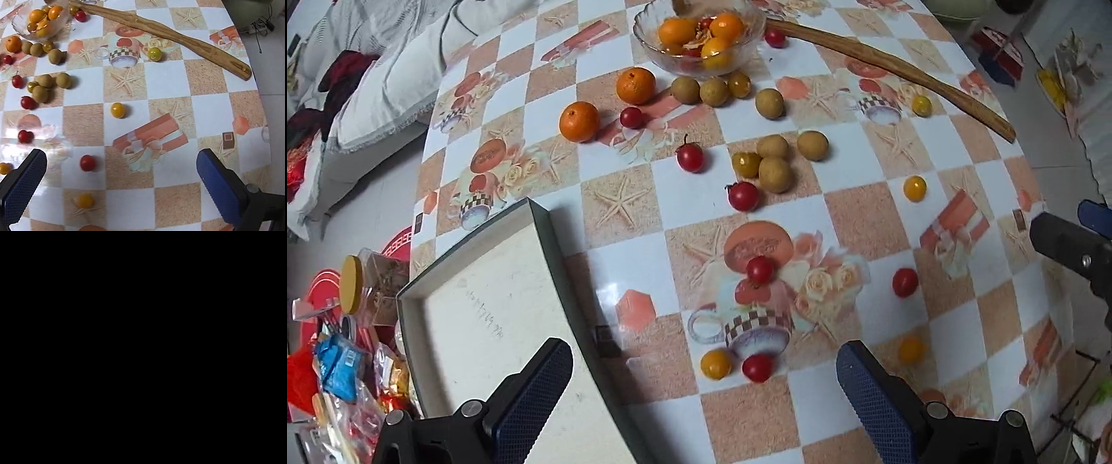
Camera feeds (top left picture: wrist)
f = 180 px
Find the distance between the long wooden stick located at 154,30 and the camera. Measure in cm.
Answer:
28.2 cm
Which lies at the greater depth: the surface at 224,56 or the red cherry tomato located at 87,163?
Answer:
The surface at 224,56
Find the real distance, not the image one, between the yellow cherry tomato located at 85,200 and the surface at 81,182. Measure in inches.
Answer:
1.2 in
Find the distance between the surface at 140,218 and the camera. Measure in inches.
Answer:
8.6 in
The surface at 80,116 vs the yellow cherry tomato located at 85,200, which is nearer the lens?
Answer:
The yellow cherry tomato located at 85,200
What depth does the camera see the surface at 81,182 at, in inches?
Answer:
9.1 in
